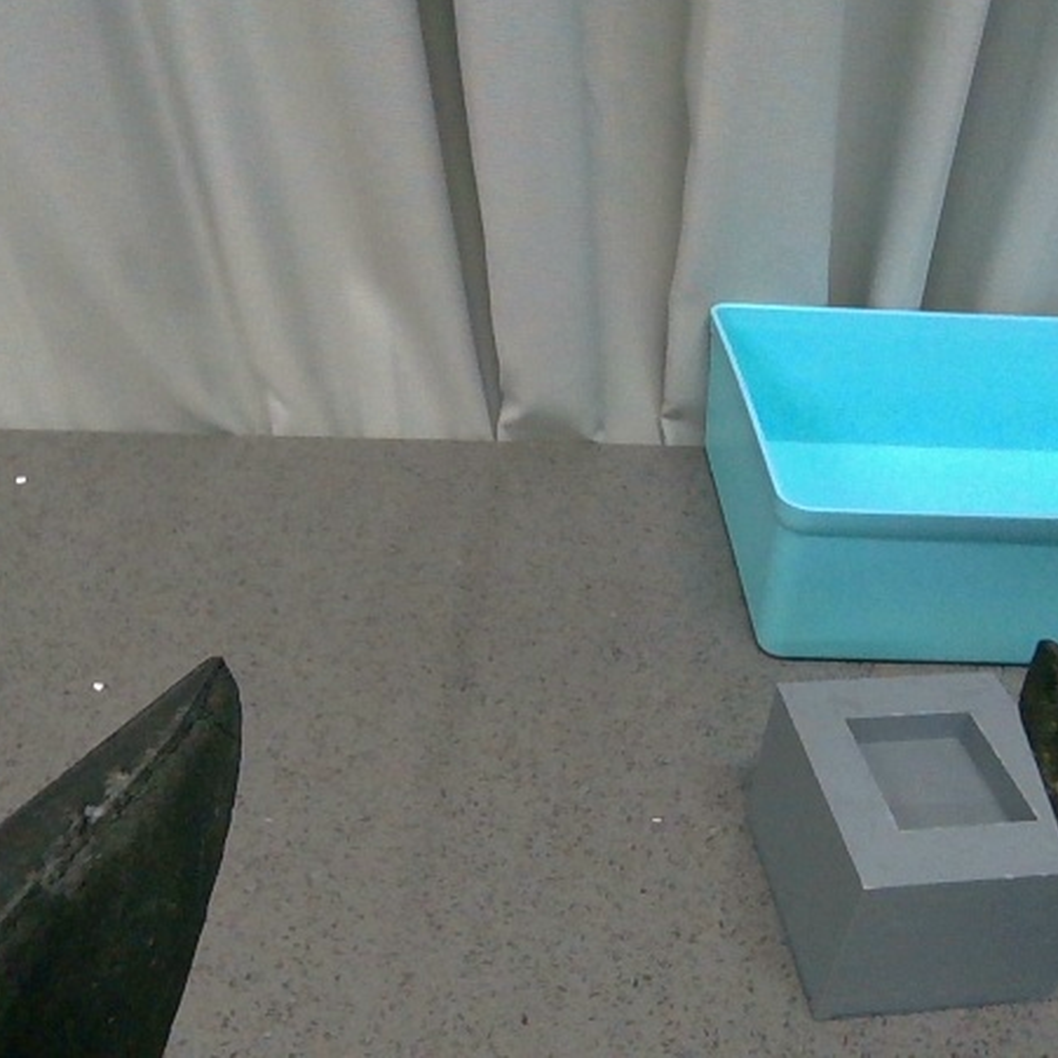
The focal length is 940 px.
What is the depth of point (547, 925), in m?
0.360
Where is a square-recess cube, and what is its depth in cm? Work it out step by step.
Position in the image: (920, 833)
Opposite edges: (857, 681), (965, 1004)
Size in the image = √((965 − 857)² + (1004 − 681)²) = 341 px
Physical size ≈ 11.9 cm
Depth = focal length × physical size ÷ size in the image = 940 × 11.9 ÷ 341 = 32.8 cm
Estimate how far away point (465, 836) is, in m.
0.393
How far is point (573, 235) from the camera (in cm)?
57.5
